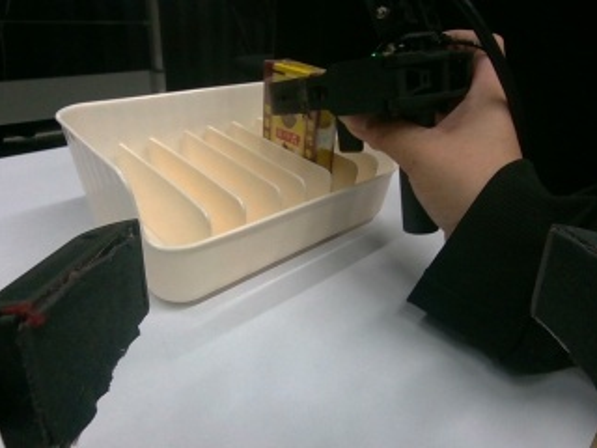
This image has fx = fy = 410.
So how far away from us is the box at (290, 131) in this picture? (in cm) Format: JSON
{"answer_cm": 31.7}
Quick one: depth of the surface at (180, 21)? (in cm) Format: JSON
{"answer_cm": 219.9}
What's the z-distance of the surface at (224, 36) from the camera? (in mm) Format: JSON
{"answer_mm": 2379}
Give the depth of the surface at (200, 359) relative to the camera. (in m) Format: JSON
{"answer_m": 0.222}
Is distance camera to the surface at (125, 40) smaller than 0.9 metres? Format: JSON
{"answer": false}
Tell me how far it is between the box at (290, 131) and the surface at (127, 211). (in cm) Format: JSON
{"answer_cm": 14.5}
